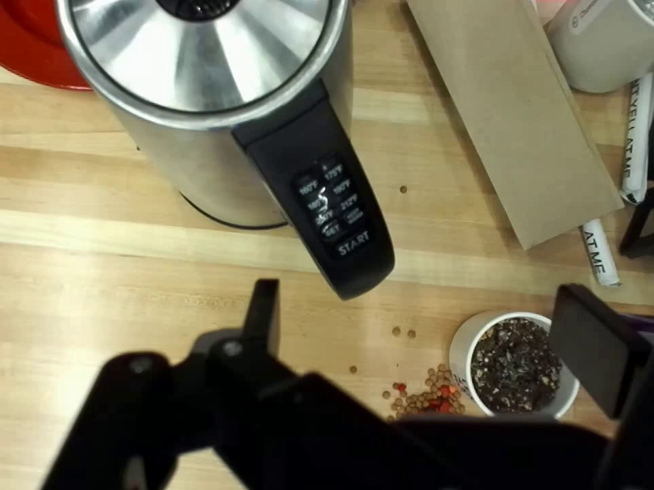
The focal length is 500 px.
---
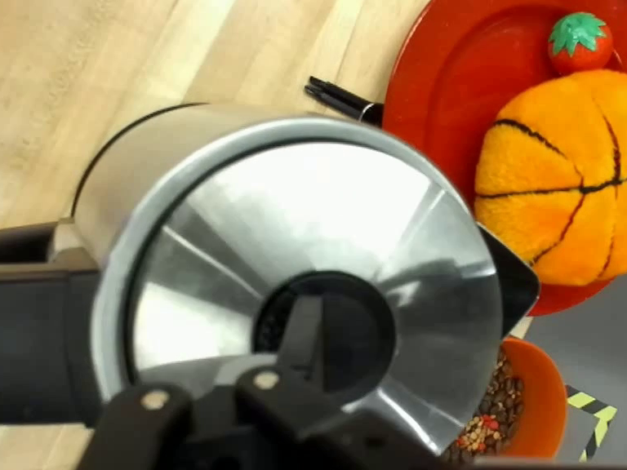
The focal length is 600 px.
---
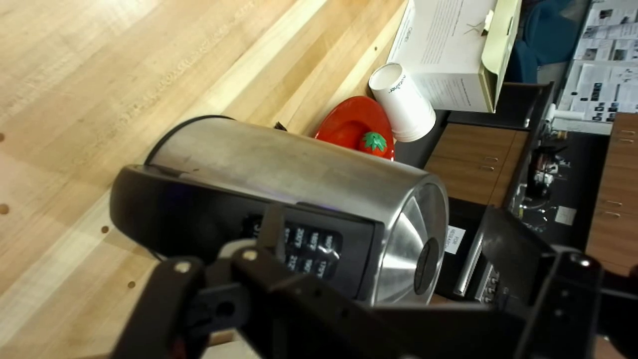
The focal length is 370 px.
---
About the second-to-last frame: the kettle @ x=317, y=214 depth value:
17cm
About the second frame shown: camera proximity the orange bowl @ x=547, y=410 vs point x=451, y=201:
Point x=451, y=201
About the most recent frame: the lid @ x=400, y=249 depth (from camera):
21cm
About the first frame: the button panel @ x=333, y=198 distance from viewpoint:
21cm
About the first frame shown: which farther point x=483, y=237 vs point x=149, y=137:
Point x=483, y=237
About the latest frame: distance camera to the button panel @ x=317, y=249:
17cm
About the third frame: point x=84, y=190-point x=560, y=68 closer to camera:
Point x=84, y=190
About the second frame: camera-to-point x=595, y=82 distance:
36cm
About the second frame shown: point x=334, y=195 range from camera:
17cm
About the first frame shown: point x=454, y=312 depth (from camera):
42cm
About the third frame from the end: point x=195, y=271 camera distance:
41cm
